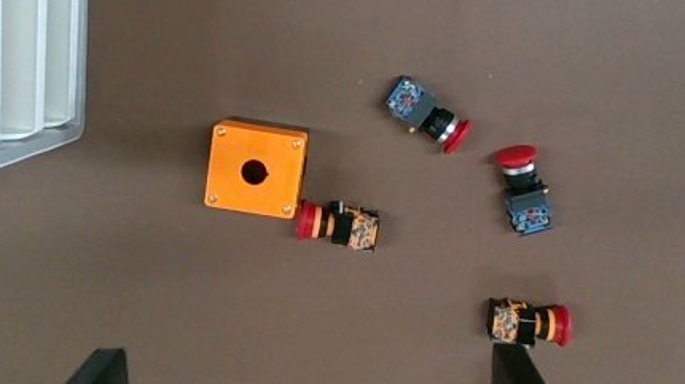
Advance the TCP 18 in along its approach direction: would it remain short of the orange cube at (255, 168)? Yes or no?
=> No.
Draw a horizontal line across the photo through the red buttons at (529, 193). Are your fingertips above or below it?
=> Below.
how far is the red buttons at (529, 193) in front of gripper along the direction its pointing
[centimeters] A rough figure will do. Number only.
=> 39
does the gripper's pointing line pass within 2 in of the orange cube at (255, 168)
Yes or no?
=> No.
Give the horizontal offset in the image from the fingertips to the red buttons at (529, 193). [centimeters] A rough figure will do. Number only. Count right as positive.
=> +17
